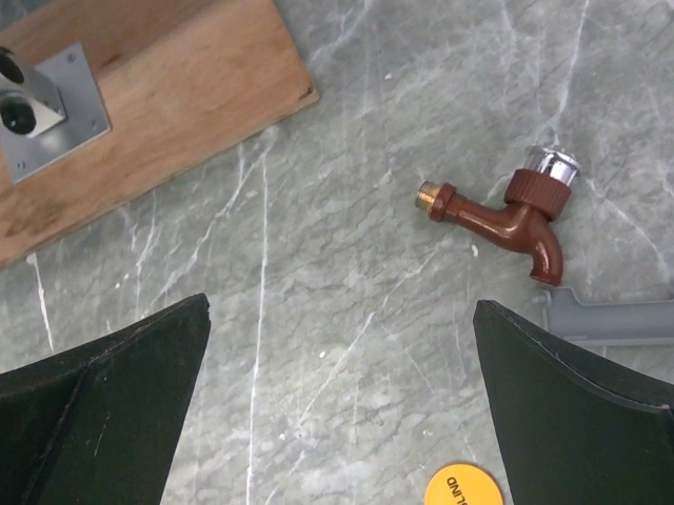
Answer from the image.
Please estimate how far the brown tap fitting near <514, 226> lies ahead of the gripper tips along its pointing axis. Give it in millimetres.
119 mm.

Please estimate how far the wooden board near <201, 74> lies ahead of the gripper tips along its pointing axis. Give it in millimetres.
274 mm.

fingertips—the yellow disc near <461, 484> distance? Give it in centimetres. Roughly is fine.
20 cm.

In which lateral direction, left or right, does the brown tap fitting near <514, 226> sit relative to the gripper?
Right.

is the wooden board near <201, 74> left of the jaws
Yep.

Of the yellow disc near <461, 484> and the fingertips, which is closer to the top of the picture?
The fingertips.

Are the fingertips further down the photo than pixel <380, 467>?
Nope.

